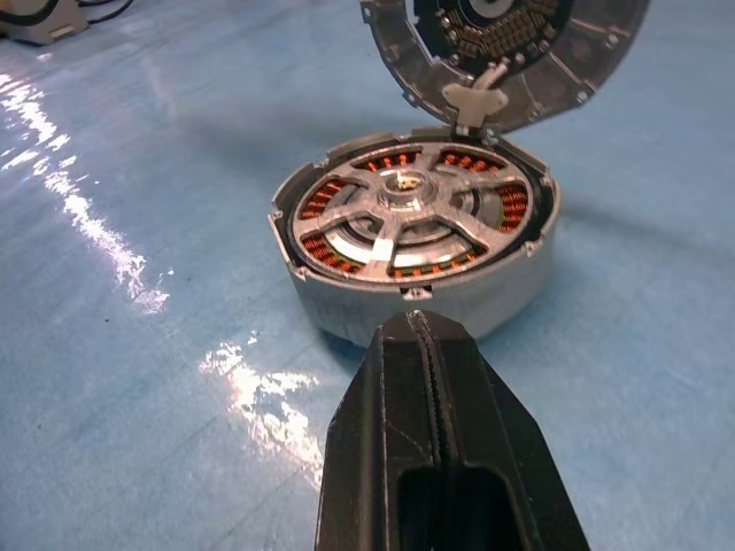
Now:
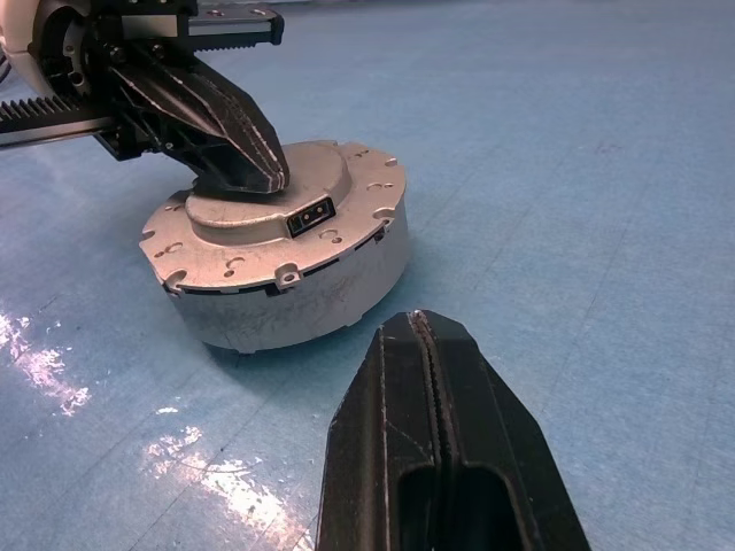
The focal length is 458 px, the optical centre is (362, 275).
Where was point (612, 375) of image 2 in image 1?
out of view
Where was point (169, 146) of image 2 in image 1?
moved
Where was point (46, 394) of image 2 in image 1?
[158, 344]
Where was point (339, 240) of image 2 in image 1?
moved
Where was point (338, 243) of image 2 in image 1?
moved
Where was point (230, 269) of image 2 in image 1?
moved
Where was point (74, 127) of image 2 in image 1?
moved
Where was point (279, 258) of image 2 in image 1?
moved
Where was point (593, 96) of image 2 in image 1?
out of view
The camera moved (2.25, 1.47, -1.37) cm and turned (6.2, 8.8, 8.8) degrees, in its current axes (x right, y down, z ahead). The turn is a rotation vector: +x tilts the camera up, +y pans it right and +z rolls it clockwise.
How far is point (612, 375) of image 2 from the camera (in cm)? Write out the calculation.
Match in image 1: out of view, so can't triangulate
Depth by eye ≈ 14.0 cm
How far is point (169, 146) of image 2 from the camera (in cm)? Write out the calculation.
Match in image 1: it moved, so can't triangulate
Depth by eye ≈ 15.5 cm
